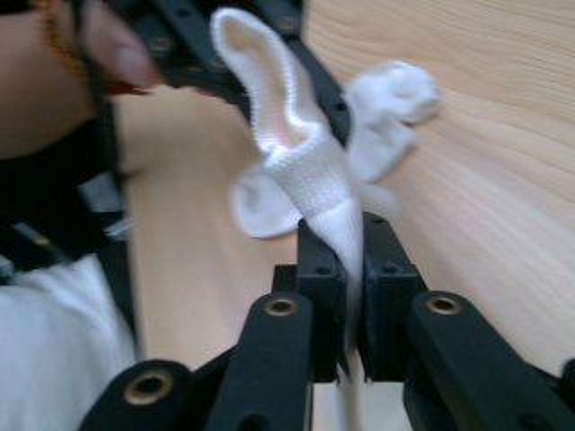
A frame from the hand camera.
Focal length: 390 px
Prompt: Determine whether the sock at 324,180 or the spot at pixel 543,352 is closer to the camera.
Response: The sock at 324,180 sits closer.

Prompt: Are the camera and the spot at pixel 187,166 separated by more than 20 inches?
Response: no

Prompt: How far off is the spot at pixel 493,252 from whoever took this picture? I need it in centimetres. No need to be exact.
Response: It's 17 centimetres away.

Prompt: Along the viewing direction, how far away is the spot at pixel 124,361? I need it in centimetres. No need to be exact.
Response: That's 27 centimetres.

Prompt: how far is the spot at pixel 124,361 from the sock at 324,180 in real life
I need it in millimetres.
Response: About 238 millimetres, straight-line.

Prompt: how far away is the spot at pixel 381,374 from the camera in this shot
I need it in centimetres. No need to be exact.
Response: 8 centimetres from the camera.

